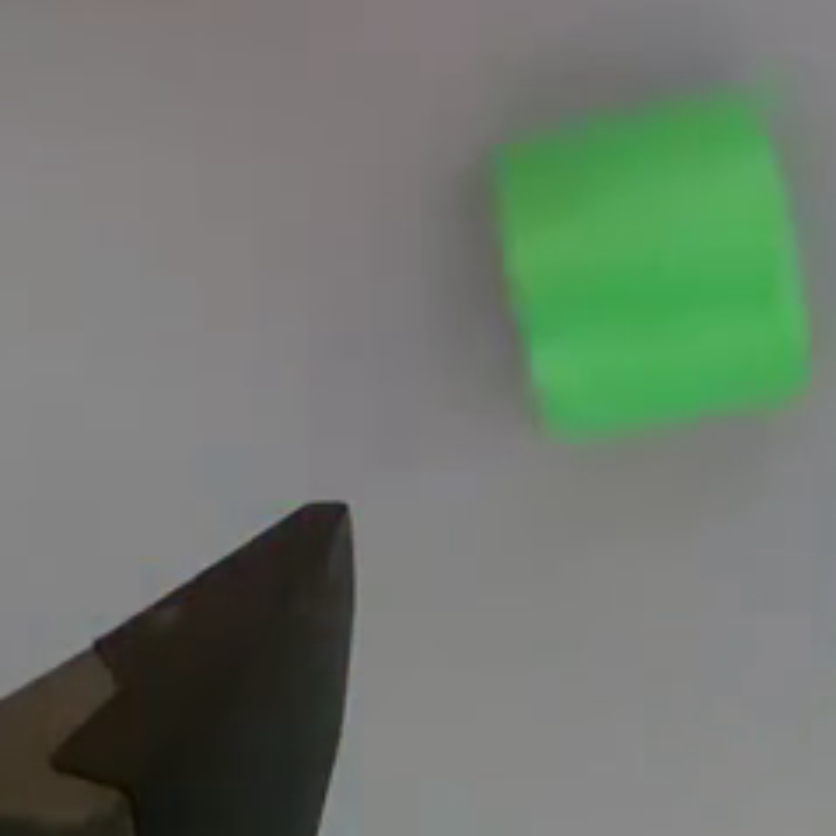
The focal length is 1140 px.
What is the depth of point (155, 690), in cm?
6.7
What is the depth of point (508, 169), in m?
0.14
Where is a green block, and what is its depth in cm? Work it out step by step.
Pixel: (652, 260)
Endpoints: (624, 111), (680, 420)
Size in the image = sqrt((680 - 624)^2 + (420 - 111)^2) = 314 px
Actual size ≈ 3.9 cm
Distance from the camera = focal length * actual size / size in the image = 1140 * 3.9 / 314 = 14.2 cm
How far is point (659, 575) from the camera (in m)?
0.17
